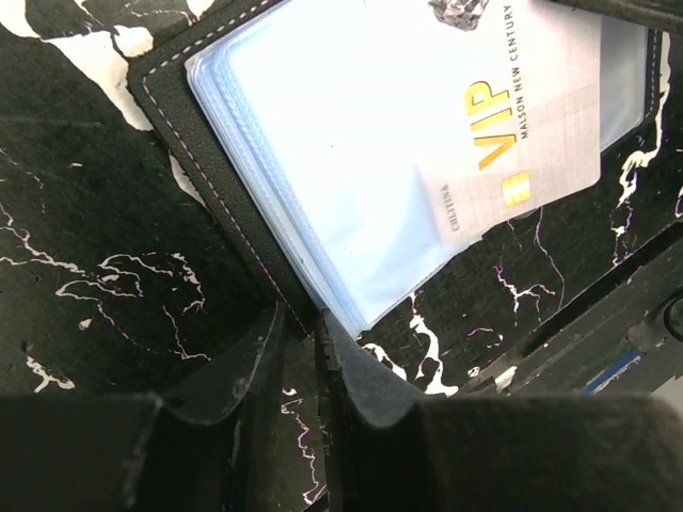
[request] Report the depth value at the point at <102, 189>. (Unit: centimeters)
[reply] Around 10.8cm.
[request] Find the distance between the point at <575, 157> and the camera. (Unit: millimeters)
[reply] Around 164mm.
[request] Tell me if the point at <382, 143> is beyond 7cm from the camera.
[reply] yes
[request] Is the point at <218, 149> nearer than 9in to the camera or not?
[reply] yes
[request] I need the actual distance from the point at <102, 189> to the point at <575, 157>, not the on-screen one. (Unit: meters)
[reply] ~0.150m
